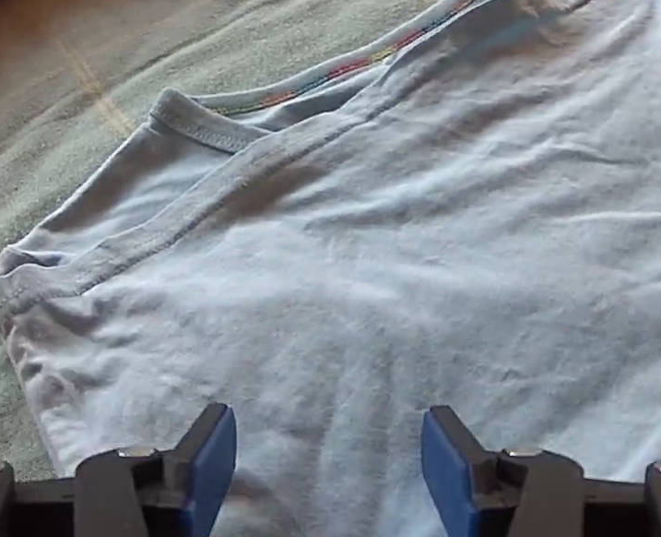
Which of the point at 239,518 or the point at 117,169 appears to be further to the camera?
the point at 117,169

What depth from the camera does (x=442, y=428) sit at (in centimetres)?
12.4

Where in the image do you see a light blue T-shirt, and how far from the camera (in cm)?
[519,237], 19.0 cm

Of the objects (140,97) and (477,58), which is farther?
(140,97)

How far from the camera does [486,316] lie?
177 mm

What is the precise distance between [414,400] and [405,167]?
0.08 meters

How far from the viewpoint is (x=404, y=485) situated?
0.490ft

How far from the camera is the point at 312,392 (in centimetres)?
17.0

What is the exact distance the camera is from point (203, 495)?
0.11 m

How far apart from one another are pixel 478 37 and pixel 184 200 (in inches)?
5.43

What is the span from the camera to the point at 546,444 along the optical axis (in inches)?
5.97

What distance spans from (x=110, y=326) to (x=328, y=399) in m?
0.07

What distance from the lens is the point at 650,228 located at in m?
0.18

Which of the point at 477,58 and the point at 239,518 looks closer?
the point at 239,518

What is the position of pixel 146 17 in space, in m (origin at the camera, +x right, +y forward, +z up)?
(-0.098, 0.341, 0.134)

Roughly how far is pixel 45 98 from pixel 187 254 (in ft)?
0.51

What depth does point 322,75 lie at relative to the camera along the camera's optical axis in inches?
10.62

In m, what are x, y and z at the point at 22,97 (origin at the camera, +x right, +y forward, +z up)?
(-0.154, 0.313, 0.085)
